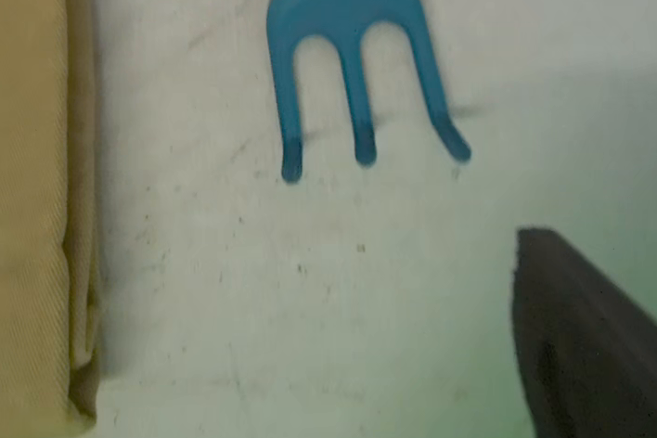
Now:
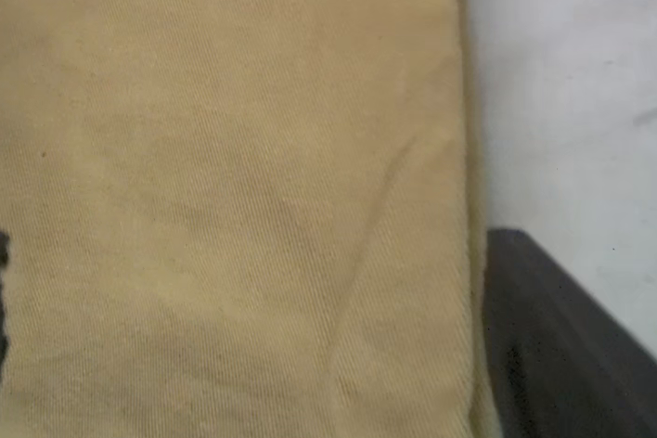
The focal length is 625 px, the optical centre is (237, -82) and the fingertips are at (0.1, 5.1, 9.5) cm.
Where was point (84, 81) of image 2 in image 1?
out of view
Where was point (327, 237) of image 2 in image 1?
out of view
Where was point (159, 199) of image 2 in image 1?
out of view
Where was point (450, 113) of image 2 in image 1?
[57, 51]
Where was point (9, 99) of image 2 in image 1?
out of view
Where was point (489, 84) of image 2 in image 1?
[106, 44]
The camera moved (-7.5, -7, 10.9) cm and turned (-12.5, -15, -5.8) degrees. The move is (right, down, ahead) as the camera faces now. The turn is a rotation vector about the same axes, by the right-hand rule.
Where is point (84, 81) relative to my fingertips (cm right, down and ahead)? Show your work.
Same point in image 1: out of view, so can't triangulate
Estimated depth ≈ 26.9 cm
Right of the camera ≈ -6.6 cm
Down from the camera ≈ 6.5 cm
Offset = (right, down, depth) - fingertips = (-6.6, 6.5, 26.9) - (0.1, 5.1, 9.5) = (-6.7, 1.4, 17.4) cm
Would closing now pinch that exact spot? no
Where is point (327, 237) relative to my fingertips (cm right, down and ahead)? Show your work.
Same point in image 1: out of view, so can't triangulate
Estimated depth ≈ 20.8 cm
Right of the camera ≈ 3.0 cm
Down from the camera ≈ 9.9 cm
Offset = (right, down, depth) - fingertips = (3.0, 9.9, 20.8) - (0.1, 5.1, 9.5) = (2.9, 4.8, 11.3) cm
Would closing now pinch that exact spot? no
